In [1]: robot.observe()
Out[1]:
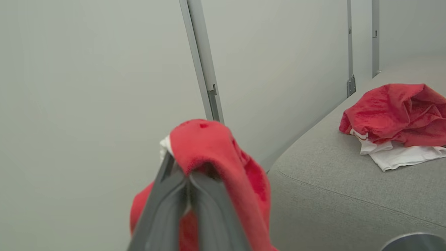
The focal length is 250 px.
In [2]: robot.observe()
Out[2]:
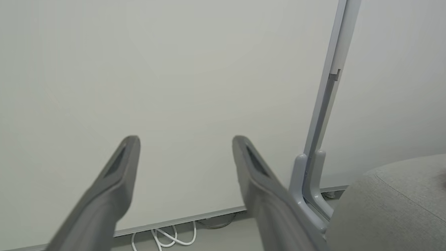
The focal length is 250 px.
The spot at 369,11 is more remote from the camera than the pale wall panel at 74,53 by 24.6 cm.
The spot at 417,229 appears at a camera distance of 44.0 cm.
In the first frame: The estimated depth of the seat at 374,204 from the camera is 43.0 cm.
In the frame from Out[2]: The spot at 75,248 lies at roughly 5.6 cm from the camera.
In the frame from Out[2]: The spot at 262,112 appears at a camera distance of 68.2 cm.
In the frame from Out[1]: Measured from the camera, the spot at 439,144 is 46.4 cm away.
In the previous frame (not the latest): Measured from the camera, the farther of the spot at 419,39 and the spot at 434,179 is the spot at 419,39.
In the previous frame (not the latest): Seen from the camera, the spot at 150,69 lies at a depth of 58.0 cm.
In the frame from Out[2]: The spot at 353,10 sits 67.7 cm from the camera.
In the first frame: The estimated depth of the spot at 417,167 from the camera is 44.9 cm.
